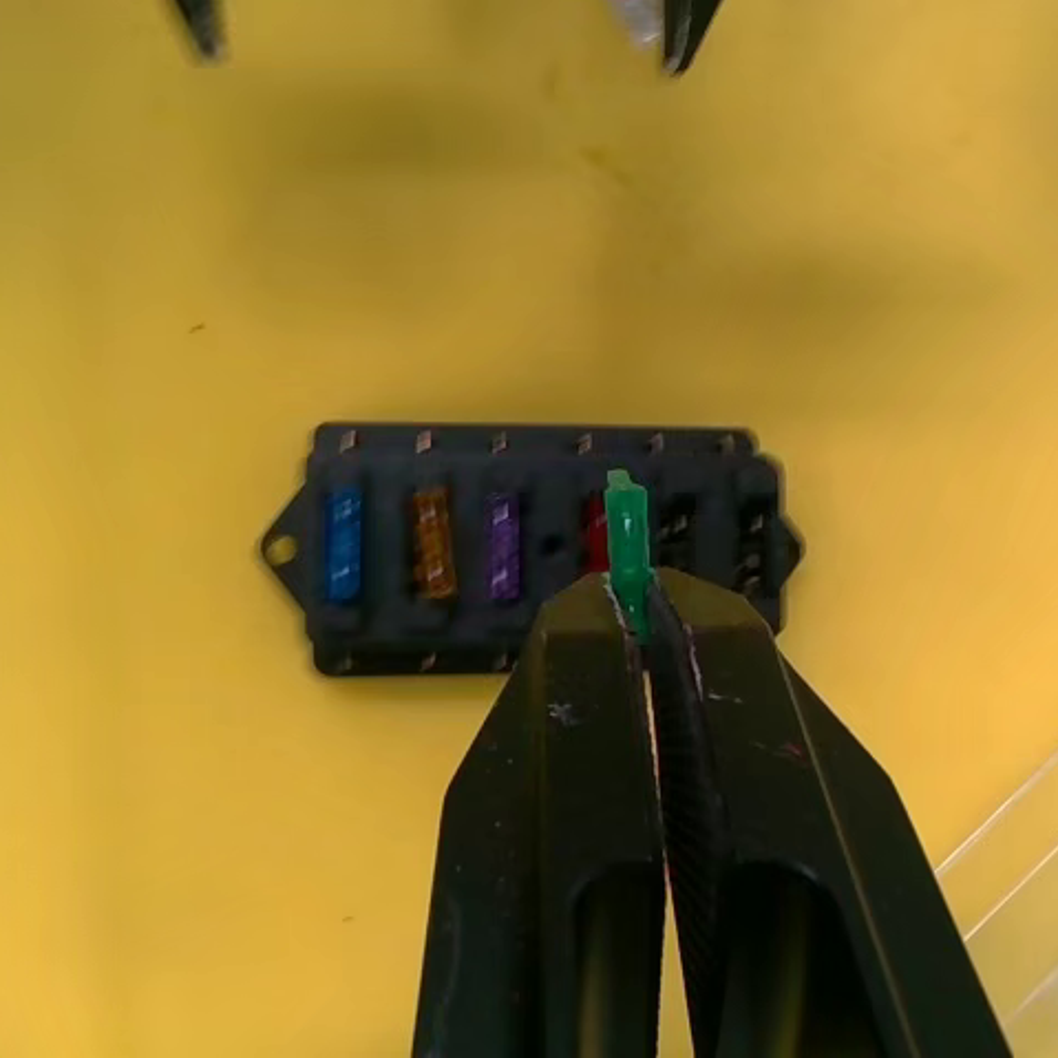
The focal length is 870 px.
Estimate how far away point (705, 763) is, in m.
0.07
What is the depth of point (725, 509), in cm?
16.9
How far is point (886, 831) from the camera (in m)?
0.06
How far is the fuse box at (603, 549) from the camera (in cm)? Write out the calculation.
Physical size ~ 10.8 cm
Endpoints: (259, 549), (802, 549)
Size in the image = 802 - 259 = 543 px
Distance from the camera = focal length * physical size / size in the image = 870 * 10.8 / 543 = 17.3 cm
